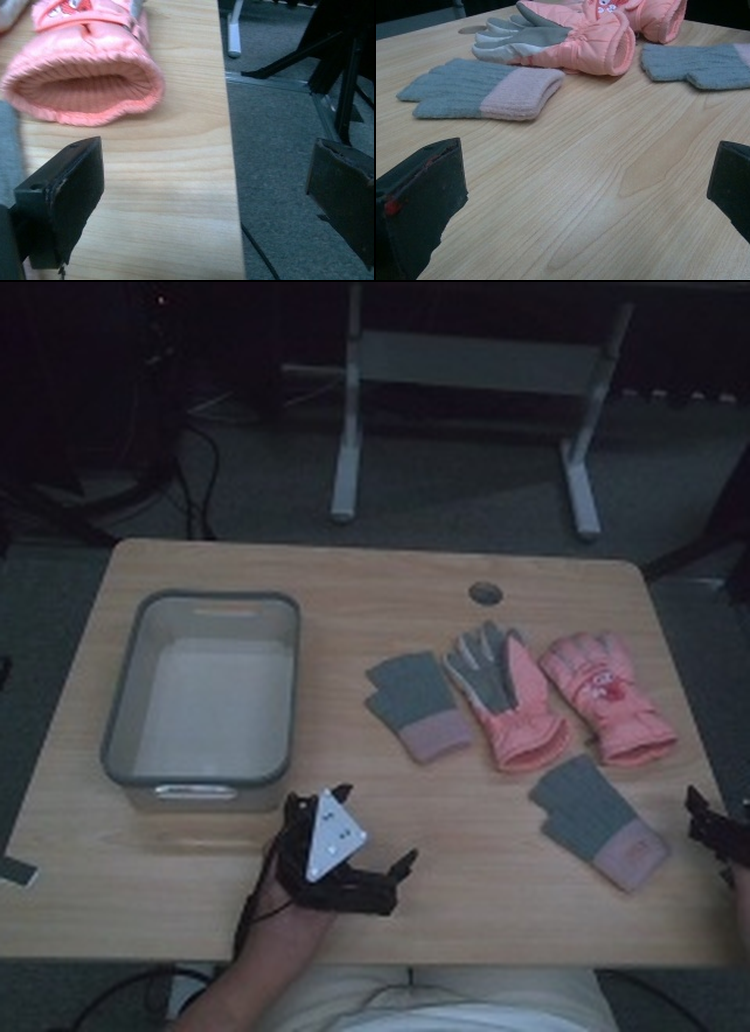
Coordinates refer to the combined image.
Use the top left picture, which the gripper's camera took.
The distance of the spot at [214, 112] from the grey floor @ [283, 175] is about 32.0 in.
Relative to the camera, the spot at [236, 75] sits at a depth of 50.9 in.
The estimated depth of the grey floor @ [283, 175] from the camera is 36.7 in.
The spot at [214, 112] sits 8.0 in from the camera.
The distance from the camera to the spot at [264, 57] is 56.5 in.
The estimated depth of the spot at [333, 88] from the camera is 50.0 in.
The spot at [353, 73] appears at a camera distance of 40.9 in.
